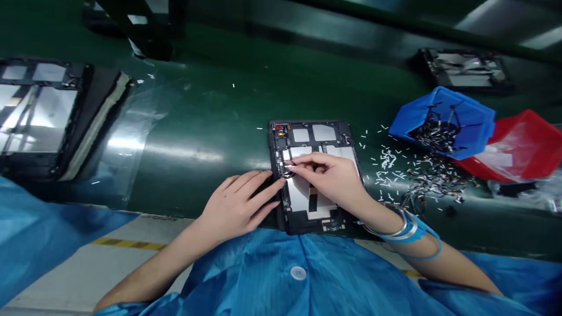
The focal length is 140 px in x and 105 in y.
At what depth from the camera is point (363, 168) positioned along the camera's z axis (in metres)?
0.28

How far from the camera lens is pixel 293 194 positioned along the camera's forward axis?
0.739 ft

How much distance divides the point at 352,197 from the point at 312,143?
0.408 ft

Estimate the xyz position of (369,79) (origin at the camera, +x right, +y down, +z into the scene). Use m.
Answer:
(0.209, -0.250, 0.343)

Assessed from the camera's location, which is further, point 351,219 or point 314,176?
point 351,219

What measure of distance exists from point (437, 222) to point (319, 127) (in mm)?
326

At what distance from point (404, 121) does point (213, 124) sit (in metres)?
0.36

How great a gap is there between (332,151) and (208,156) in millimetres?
217

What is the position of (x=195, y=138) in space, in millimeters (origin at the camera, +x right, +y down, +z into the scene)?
(-148, -45, 224)

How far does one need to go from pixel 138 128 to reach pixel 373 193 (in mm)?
443

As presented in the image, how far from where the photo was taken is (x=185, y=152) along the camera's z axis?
21.8 cm

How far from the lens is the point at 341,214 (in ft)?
0.77

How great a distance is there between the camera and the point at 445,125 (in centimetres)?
29.5

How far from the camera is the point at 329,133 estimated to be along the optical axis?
26.0 centimetres

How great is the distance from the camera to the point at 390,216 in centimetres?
18.7

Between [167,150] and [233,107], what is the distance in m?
0.15

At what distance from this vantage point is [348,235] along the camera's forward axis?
0.793 feet

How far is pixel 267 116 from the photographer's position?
0.26 m

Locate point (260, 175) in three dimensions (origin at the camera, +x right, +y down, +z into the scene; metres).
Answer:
(-0.030, 0.034, 0.197)
